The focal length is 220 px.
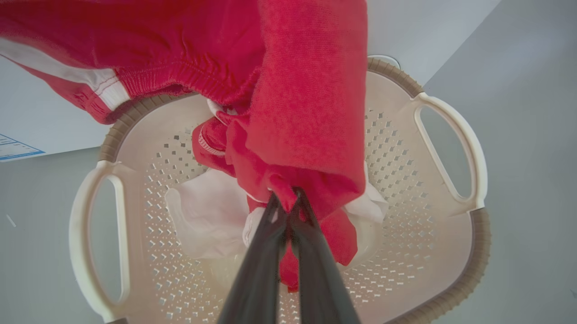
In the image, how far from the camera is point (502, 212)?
1.183ft

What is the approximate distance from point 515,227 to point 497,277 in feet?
0.310

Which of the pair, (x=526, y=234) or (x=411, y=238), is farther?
(x=526, y=234)

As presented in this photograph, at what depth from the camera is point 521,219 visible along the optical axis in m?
0.359

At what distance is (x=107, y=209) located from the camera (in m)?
0.307

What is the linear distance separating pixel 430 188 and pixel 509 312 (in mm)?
305

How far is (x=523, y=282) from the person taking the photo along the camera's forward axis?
0.326m

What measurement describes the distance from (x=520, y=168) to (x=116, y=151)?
1.994 feet

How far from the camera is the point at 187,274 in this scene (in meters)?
0.241

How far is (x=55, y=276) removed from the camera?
0.294 metres

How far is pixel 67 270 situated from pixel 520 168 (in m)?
0.764

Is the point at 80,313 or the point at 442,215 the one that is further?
the point at 80,313

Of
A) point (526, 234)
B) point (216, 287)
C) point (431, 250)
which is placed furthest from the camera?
point (526, 234)

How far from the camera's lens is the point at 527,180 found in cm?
38.1

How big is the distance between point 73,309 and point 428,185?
1.553 ft

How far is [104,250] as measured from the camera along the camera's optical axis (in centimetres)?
29.9

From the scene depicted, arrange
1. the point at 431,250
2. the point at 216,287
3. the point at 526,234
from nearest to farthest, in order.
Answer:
1. the point at 431,250
2. the point at 216,287
3. the point at 526,234

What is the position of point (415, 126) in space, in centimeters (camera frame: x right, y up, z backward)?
(11.4, 4.3, -20.0)

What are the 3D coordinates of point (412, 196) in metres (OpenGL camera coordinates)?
(0.121, -0.024, -0.218)

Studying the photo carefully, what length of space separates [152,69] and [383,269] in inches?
10.13

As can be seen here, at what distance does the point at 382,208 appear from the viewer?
25.0 centimetres

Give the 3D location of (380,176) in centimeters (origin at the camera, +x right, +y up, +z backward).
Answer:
(10.3, -0.4, -25.1)

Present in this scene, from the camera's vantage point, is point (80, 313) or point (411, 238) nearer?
point (411, 238)
